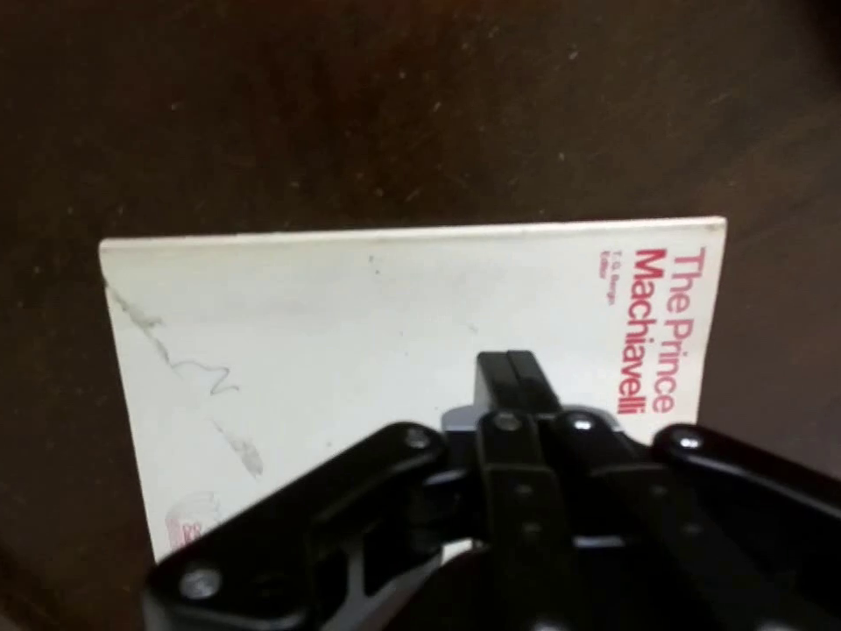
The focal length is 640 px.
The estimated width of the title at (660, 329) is 2.3 cm.
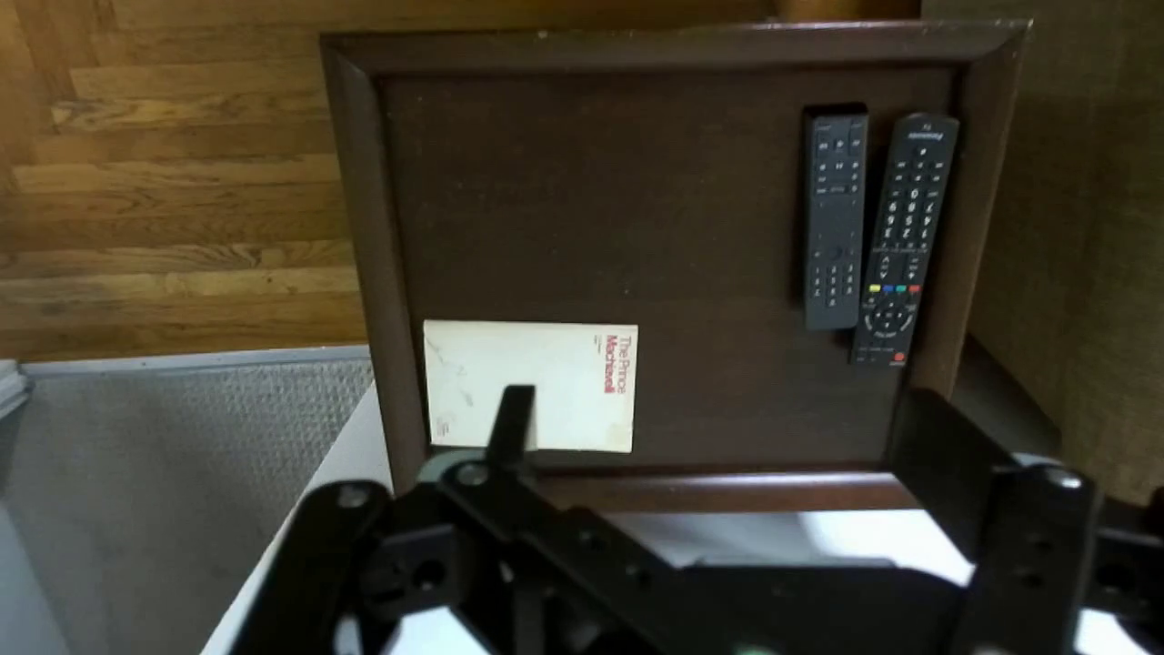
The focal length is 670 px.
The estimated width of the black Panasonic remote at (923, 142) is 4.9 cm.
